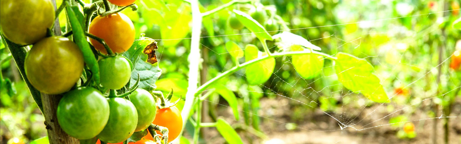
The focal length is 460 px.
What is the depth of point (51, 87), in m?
0.409
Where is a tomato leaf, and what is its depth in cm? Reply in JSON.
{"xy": [83, 44], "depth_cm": 41.8}
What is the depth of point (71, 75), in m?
0.413
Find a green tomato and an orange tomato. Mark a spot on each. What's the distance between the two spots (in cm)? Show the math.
Green tomato: at (54, 65), depth: about 40.4 cm
Orange tomato: at (113, 32), depth: about 46.7 cm
Offset in the image plane: about 4.9 cm
Depth offset = 46.7 - 40.4 = 6.3 cm
Distance = sqrt(offset in the image plane^2 + depth offset^2) = sqrt(4.9^2 + 6.3^2) = 8.0 cm
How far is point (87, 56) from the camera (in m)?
0.423
